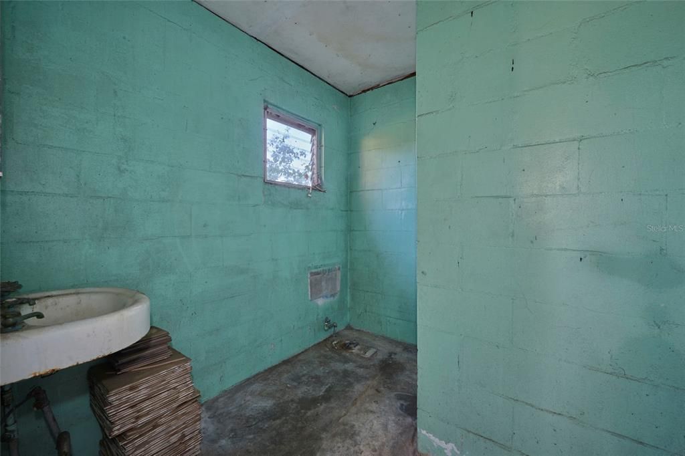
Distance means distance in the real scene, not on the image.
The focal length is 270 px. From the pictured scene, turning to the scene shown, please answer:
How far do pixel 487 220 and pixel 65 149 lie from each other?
7.16 ft

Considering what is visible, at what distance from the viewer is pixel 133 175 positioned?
1636 millimetres

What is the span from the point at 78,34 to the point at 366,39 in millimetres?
1962

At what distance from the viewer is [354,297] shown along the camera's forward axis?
343cm

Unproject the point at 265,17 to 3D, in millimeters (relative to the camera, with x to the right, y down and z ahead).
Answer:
(-588, -1616, 2096)

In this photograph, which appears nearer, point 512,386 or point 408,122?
point 512,386

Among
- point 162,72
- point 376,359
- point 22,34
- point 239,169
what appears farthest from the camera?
point 376,359

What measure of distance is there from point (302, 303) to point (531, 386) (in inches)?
78.5

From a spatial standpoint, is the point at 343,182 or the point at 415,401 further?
the point at 343,182

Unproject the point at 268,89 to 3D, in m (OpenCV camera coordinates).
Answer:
(-0.65, -1.23, 2.42)

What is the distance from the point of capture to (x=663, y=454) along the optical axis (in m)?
1.04

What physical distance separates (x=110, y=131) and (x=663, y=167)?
259cm

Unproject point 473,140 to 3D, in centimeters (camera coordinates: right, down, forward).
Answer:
(67, -45, 140)

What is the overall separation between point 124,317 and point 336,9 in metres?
2.35

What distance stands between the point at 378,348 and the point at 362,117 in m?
2.66

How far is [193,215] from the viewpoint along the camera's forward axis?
1918mm

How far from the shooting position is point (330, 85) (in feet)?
10.2

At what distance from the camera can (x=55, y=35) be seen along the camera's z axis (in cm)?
138

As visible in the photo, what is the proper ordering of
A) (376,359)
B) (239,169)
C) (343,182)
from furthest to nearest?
(343,182) > (376,359) > (239,169)

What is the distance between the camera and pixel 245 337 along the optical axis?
2254 mm

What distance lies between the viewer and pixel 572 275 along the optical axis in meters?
1.18

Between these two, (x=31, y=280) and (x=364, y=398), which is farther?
(x=364, y=398)

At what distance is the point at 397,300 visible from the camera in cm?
310
